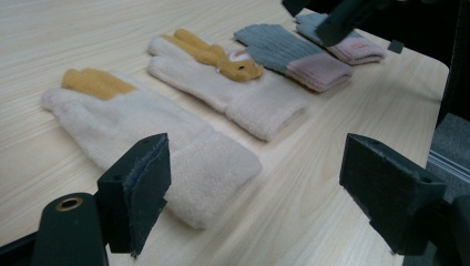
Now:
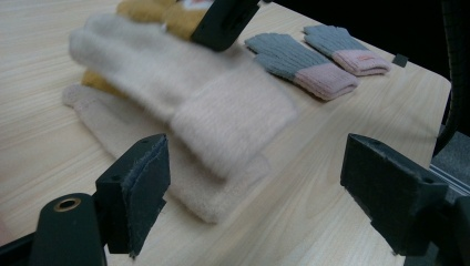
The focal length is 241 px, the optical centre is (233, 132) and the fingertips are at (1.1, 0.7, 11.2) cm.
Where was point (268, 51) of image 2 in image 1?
[259, 43]
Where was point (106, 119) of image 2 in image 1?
[87, 123]
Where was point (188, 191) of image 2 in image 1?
[174, 196]
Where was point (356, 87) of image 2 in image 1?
[350, 76]
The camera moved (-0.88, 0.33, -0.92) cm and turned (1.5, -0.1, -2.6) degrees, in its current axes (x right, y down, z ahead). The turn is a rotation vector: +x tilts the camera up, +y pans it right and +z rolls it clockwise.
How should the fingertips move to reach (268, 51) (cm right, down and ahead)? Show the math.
Same point in image 1: (259, 43)
Lens distortion: small
Without the rotation = (259, 43) rotated by (-1.5, 0.1, 2.6) degrees = (263, 51)
Disparity in x = 263 - 268 = -5 px, too small to triangulate
Depth by eye ~ 33.5 cm
Right of the camera = (x - centre x) * depth / focal length = (268 - 233) * 33.5 / 241 = 4.9 cm
Down from the camera = (y - centre y) * depth / focal length = (51 - 132) * 33.5 / 241 = -11.3 cm
Offset = (right, down, depth) - fingertips = (4.9, -11.3, 33.5) - (1.1, 0.7, 11.2) = (3.8, -12.0, 22.3) cm
Between the fingers? no
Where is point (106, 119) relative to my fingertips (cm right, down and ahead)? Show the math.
Same point in image 1: (87, 123)
Lens distortion: small
Without the rotation = (87, 123) rotated by (-1.5, 0.1, 2.6) degrees = (88, 123)
Disparity in x = 88 - 106 = -18 px
Pixels from centre = 88 - 233 = -145 px
Depth = (focal length * move right - pixels from centre * move ahead) / disparity = (241 * (-0.88) - (-145) * (-0.92)) / (-18) = (-212.08 - 133.4) / (-18) = -345.48 / (-18) = 19.2 cm
Right of the camera = (x - centre x) * depth / focal length = (106 - 233) * 19.2 / 241 = -10.1 cm
Down from the camera = (y - centre y) * depth / focal length = (119 - 132) * 19.2 / 241 = -1.0 cm
Offset = (right, down, depth) - fingertips = (-10.1, -1.0, 19.2) - (1.1, 0.7, 11.2) = (-11.2, -1.7, 8.0) cm
Between the fingers? no
